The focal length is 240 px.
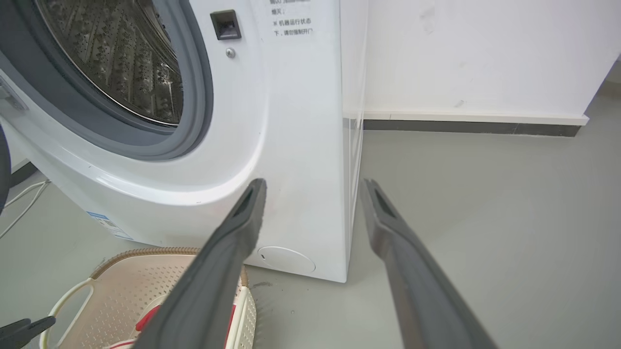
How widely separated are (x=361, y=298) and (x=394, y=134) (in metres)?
0.588

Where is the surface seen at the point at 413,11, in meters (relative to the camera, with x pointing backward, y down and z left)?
(-0.634, -0.434, -0.285)

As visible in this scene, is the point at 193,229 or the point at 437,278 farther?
the point at 193,229

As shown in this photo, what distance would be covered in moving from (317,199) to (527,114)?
82.7 cm

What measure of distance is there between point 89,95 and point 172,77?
0.913ft

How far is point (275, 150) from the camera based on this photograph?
264 millimetres

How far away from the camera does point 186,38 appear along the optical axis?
216mm

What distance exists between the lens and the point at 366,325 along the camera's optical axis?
439 millimetres

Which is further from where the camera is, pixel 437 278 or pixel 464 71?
pixel 464 71

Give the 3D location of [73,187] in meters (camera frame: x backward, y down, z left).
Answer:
(-0.460, 0.033, 0.469)

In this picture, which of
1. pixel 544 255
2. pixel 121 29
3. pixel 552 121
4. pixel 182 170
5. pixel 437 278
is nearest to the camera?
pixel 437 278

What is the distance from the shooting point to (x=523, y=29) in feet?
1.948

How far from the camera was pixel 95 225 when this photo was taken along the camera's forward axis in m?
0.696

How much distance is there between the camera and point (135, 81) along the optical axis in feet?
1.855

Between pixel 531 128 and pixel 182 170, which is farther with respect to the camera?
pixel 531 128

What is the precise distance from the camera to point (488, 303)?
0.437 meters

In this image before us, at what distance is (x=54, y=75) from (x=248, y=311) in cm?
47.3

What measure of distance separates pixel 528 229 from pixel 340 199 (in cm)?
53.4

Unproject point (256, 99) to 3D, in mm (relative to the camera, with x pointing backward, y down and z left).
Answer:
(-241, -73, 52)

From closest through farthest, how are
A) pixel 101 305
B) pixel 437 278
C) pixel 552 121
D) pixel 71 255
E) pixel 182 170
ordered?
pixel 437 278
pixel 182 170
pixel 101 305
pixel 71 255
pixel 552 121

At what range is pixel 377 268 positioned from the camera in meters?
0.517

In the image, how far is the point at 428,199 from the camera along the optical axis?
2.084ft

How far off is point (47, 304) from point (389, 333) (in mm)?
784
